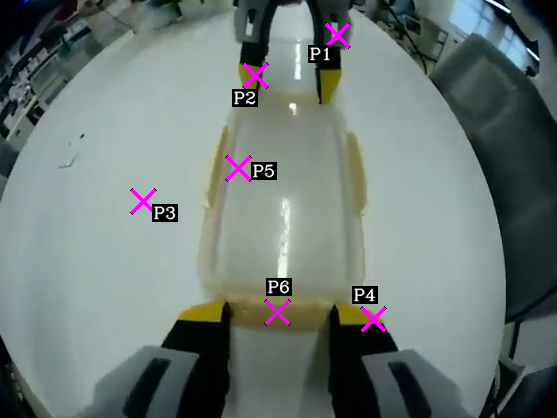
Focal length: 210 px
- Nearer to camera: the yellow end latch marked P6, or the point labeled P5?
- The yellow end latch marked P6
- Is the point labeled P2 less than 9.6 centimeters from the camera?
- No
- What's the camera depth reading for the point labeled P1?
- 12.5 centimeters
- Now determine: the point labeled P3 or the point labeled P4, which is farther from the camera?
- The point labeled P3
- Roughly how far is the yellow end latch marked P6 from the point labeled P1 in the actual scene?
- 21.7 centimeters
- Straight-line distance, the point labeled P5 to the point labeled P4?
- 13.8 centimeters
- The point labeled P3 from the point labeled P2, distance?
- 15.1 centimeters
